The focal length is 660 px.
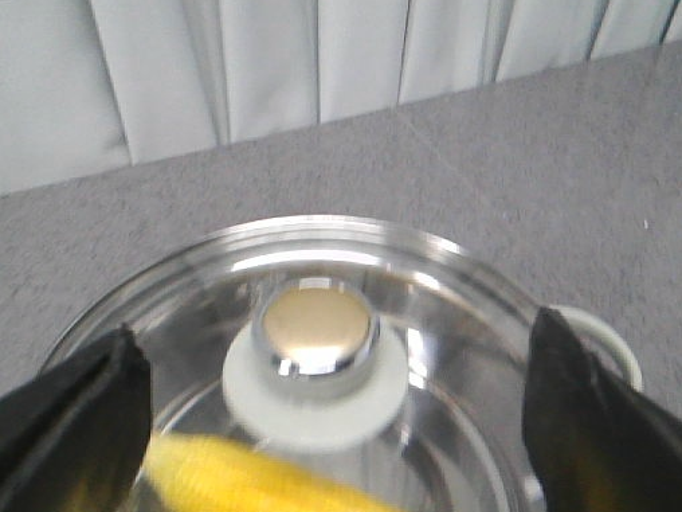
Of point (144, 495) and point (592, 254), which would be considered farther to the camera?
point (592, 254)

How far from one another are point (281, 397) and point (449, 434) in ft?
0.456

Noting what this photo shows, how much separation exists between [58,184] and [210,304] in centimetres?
32.5

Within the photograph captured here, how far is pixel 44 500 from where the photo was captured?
0.261 ft

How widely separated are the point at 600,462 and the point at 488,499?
25.7 cm

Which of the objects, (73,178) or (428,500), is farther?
(73,178)

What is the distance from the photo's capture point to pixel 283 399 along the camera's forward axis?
23.9cm

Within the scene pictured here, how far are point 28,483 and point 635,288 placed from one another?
503 millimetres

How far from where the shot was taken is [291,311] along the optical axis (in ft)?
0.772

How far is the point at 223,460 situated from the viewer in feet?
0.999

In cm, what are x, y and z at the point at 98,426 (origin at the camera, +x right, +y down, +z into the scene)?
(-3.3, 2.3, 9.1)

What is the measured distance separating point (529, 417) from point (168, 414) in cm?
27.2

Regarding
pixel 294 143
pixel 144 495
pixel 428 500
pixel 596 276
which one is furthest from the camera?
pixel 294 143

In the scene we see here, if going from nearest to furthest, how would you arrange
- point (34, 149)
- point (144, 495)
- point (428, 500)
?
point (144, 495)
point (428, 500)
point (34, 149)

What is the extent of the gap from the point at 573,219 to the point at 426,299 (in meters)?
0.280

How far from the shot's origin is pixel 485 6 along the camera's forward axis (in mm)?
664

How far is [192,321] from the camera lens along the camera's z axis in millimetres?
337

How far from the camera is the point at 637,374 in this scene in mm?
300

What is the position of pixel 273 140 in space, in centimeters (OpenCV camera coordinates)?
(-6.7, -11.4, 64.9)

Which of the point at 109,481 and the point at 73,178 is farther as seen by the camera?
the point at 73,178

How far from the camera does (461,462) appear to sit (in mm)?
340

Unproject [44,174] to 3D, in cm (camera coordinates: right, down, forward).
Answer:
(-25.9, -7.2, 58.5)

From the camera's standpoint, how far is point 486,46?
0.702m
